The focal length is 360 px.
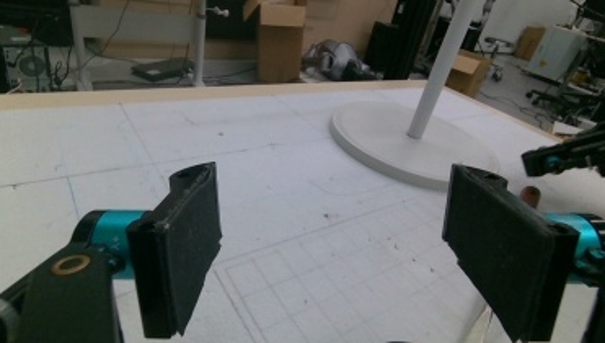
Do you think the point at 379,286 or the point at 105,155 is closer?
the point at 379,286

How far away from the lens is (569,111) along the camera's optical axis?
10.579 ft

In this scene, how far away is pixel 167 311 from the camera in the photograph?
0.070 meters

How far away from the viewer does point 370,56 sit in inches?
134.07

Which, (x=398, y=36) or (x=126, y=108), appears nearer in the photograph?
(x=126, y=108)

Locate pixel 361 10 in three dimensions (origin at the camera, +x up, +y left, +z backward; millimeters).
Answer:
(1466, -534, -3221)

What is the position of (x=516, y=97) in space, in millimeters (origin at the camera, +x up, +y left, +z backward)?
(748, -2152, -3568)

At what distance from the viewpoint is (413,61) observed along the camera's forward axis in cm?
157.6

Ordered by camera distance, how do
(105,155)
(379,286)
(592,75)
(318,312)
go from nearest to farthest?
(318,312) → (379,286) → (105,155) → (592,75)

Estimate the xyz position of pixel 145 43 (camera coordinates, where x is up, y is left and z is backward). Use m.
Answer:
(0.863, 1.056, -2.361)

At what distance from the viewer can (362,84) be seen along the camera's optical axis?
64.0 cm

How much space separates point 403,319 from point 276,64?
2360 millimetres

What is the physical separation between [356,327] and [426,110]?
291 mm

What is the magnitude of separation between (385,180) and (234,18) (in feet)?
8.291

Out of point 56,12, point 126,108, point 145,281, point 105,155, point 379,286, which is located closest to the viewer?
point 145,281

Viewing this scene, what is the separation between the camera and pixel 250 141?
1.241 feet

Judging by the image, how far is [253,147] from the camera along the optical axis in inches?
14.40

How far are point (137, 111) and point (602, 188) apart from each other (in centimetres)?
57.1

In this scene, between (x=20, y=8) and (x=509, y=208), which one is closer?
(x=509, y=208)

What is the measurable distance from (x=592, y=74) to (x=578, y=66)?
0.526 feet

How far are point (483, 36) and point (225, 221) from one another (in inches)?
205.23

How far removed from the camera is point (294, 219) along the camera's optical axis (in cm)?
28.2

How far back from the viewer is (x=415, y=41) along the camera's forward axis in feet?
5.057
